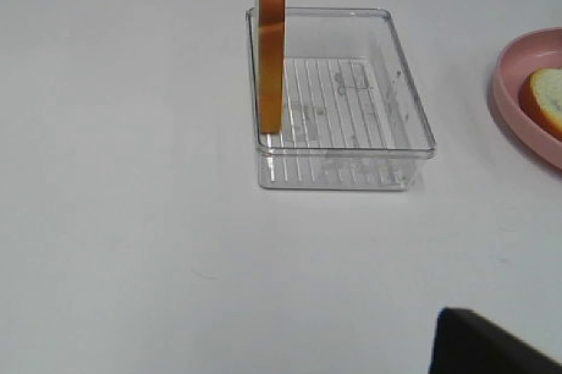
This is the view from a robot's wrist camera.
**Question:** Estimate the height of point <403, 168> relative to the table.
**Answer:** 2.2 centimetres.

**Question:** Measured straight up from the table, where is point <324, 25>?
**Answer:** 3.3 centimetres.

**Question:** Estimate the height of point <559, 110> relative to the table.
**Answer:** 2.6 centimetres.

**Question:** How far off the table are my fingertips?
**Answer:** 24.3 centimetres.

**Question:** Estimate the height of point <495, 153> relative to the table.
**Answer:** 0.0 centimetres.

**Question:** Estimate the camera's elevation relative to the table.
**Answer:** 35.5 centimetres.

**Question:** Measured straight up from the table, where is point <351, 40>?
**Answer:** 1.9 centimetres.

